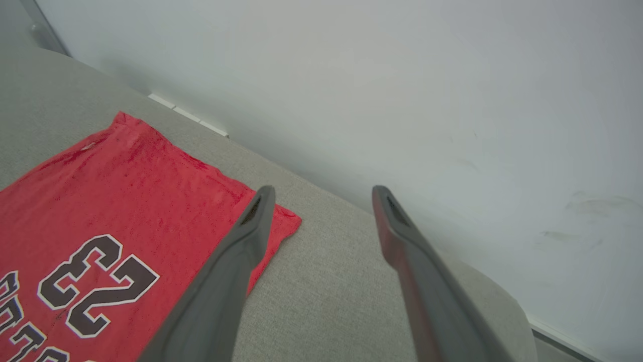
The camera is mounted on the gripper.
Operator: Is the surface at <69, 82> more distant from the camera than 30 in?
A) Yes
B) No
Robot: B
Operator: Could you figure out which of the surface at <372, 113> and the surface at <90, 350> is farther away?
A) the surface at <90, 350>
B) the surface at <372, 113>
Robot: B
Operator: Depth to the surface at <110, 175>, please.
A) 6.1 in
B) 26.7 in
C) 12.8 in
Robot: C
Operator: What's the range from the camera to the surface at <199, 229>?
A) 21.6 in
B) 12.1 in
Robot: B
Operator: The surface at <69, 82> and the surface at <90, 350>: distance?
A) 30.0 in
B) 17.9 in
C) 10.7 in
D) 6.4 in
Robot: B
